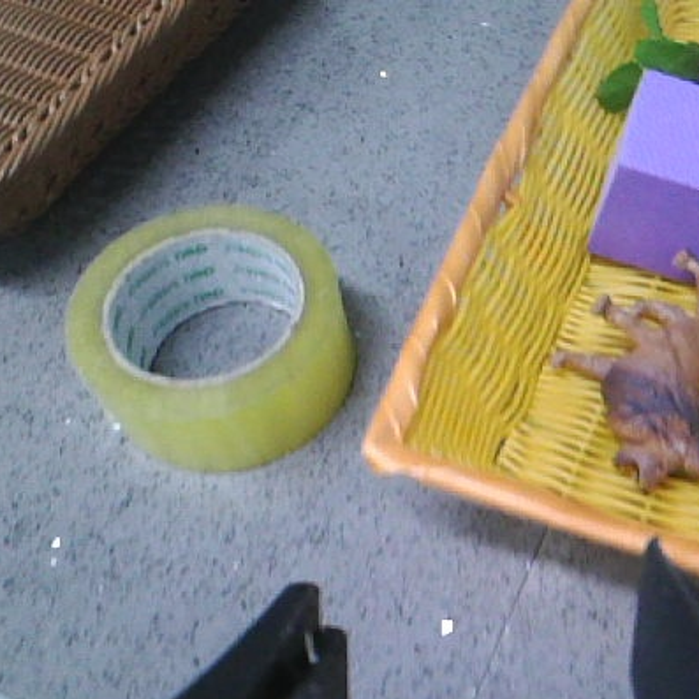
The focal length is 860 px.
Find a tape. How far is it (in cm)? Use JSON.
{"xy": [192, 263], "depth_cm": 38.9}
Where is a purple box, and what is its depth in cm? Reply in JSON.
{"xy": [685, 180], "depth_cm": 35.6}
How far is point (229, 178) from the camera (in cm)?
46.0
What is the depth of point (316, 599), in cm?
10.6
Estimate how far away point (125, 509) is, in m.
0.362
